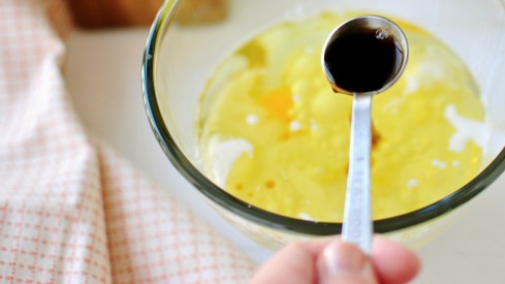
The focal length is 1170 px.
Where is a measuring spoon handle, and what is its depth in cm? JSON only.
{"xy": [358, 178], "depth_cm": 42.6}
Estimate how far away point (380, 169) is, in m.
0.521
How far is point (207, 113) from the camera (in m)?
0.557
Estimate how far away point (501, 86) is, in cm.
54.6
